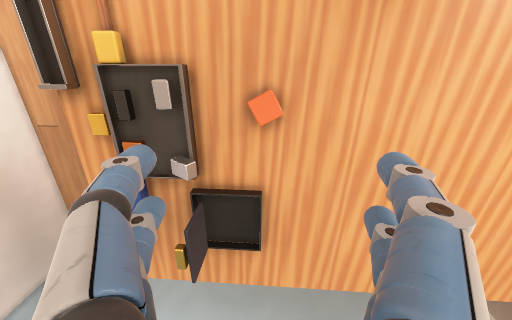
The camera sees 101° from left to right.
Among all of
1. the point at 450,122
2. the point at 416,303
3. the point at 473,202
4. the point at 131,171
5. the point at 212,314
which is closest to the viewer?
the point at 416,303

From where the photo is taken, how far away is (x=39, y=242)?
4.308 feet

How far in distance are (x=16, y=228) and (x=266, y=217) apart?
1562 millimetres

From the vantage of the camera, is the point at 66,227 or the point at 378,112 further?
the point at 378,112

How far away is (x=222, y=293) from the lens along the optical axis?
4.189ft

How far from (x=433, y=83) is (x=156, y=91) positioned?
479 millimetres

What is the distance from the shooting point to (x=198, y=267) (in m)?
0.426

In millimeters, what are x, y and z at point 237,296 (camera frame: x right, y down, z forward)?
(-110, 815, 1260)

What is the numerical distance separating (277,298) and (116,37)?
4.622 feet

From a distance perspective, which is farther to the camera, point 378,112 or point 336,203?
point 336,203

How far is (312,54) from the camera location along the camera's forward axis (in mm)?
359

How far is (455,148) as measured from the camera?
0.403 metres

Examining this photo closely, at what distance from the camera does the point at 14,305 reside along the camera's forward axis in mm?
1191

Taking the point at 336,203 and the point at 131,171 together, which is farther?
the point at 336,203

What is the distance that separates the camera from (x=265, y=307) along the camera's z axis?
1.202 meters

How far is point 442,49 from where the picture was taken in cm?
34.3

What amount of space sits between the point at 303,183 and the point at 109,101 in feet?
1.361

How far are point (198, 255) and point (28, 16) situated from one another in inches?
20.23

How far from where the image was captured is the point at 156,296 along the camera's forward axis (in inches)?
49.55

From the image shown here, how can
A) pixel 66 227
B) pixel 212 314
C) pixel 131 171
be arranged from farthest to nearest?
pixel 212 314 → pixel 131 171 → pixel 66 227

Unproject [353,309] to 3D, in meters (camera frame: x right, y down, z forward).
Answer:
(0.551, 0.845, 1.193)

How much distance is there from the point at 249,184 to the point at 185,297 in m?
1.170

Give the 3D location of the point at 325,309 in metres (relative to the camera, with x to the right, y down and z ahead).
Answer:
(0.393, 0.845, 1.192)
